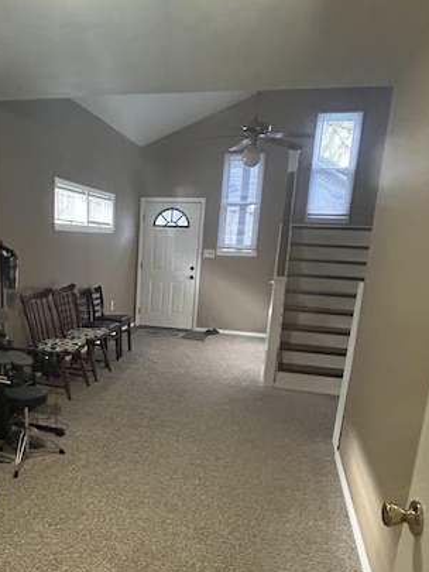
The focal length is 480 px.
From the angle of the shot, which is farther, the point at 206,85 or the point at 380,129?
the point at 380,129

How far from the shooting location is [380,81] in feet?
11.1

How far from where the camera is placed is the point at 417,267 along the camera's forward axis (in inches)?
90.1

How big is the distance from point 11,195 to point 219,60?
6.99 feet

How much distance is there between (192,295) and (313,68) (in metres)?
4.99

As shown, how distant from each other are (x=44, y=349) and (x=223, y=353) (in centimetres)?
293

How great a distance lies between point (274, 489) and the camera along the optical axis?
2.92m

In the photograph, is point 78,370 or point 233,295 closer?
point 78,370

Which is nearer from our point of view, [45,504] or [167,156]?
[45,504]

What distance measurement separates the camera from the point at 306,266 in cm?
631

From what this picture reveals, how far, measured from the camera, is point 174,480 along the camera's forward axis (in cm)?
287

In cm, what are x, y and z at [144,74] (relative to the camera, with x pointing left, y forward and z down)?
(48, 324, -130)

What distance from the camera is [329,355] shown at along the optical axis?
208 inches

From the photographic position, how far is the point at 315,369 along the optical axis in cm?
518

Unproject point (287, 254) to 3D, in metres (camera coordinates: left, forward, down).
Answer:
(-0.76, 5.79, -0.29)

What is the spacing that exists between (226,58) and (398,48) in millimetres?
867

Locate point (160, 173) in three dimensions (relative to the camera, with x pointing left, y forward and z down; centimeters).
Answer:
(94, 796, -172)

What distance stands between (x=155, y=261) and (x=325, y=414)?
14.1ft

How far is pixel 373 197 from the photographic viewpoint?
311 inches

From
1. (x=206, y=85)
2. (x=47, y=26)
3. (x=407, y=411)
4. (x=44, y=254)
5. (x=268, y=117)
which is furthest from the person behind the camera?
(x=268, y=117)

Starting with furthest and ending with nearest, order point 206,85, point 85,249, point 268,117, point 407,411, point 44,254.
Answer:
point 268,117 → point 85,249 → point 44,254 → point 206,85 → point 407,411

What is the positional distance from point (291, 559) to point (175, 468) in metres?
1.04

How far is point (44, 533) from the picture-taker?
2135 millimetres
